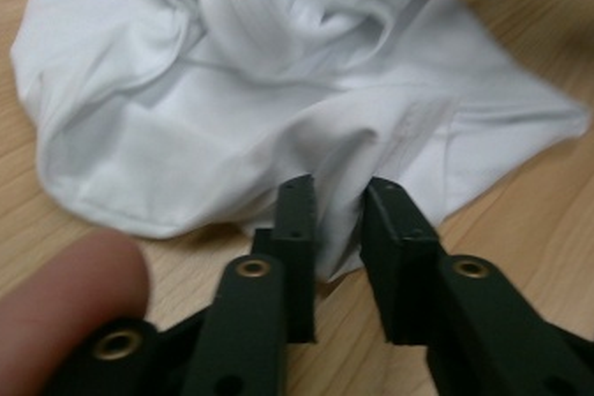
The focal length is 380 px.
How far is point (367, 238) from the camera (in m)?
0.090
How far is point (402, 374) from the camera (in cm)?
10.0
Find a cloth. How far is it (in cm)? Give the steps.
Pixel: (222, 97)
Endpoints: (34, 126), (587, 126)
Apparent span = 587 − 34 = 553 px
True span ≈ 18.2 cm
Depth = focal length × true span ÷ apparent span = 380 × 18.2 ÷ 553 = 12.5 cm
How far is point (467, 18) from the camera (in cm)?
16.7
